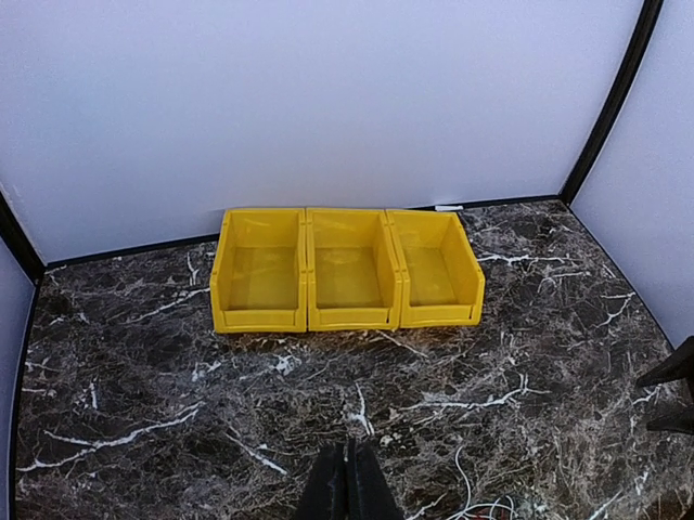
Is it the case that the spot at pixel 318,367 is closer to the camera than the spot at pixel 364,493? No.
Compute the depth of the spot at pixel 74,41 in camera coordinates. Roughly 326 mm from the viewpoint.
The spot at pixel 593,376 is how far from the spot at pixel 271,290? roughly 522 mm
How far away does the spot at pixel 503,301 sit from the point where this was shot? 561 mm from the camera.
